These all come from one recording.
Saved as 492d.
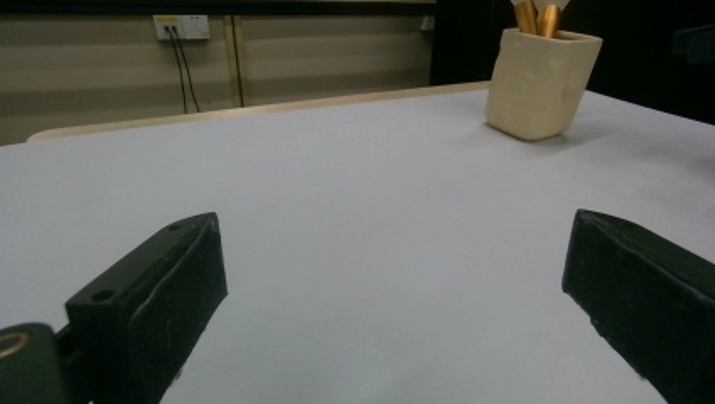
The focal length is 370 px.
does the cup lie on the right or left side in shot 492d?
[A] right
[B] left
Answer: [A] right
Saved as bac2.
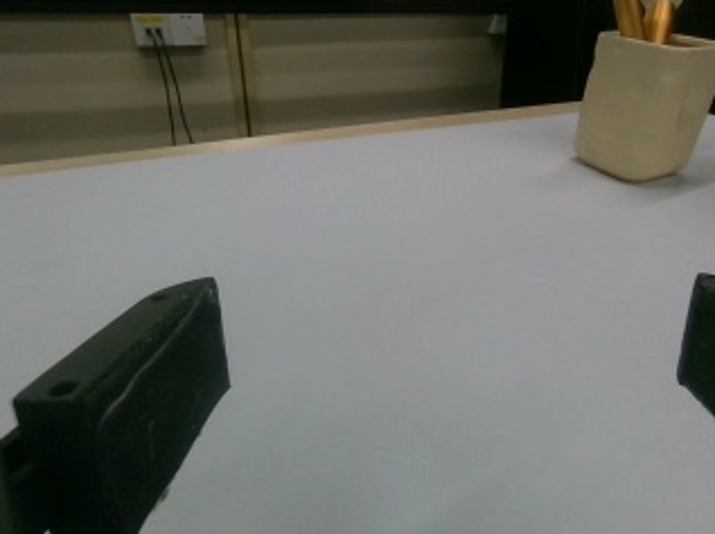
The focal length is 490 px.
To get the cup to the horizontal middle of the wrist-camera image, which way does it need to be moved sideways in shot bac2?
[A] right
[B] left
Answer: [B] left
